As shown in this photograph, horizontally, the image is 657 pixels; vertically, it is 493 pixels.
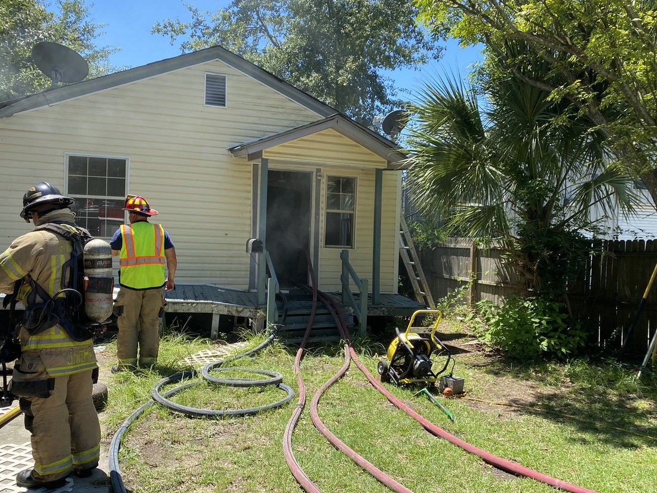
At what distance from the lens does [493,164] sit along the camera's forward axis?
7437 millimetres

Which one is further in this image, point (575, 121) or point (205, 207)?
point (205, 207)

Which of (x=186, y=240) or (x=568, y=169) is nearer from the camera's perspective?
(x=568, y=169)

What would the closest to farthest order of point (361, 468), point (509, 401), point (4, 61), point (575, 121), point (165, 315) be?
point (361, 468), point (509, 401), point (575, 121), point (165, 315), point (4, 61)

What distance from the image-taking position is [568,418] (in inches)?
206

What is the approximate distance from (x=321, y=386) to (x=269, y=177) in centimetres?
596

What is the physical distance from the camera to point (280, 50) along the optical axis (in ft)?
77.3

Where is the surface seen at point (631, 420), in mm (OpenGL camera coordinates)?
(3005, -1725, -5230)

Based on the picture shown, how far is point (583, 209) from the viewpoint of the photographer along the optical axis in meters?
7.67

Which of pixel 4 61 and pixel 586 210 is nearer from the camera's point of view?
pixel 586 210

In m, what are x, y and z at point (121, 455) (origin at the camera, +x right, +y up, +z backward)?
(-1.54, -1.55, -3.85)

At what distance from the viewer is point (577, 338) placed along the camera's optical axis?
7.24 meters

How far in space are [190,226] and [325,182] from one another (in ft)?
8.60

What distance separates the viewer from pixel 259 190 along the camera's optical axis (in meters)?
8.69

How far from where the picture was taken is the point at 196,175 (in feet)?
30.6

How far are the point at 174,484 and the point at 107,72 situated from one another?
28.1 m

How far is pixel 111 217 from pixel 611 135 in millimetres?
7767

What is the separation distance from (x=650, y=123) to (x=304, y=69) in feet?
60.9

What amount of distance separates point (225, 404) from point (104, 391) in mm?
1142

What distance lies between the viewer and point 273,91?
9953mm

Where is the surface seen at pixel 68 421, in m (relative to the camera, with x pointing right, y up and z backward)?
(-1.69, -1.14, -3.36)

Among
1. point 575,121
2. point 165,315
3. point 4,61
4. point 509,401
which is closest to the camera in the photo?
point 509,401

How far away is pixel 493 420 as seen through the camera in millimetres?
4983
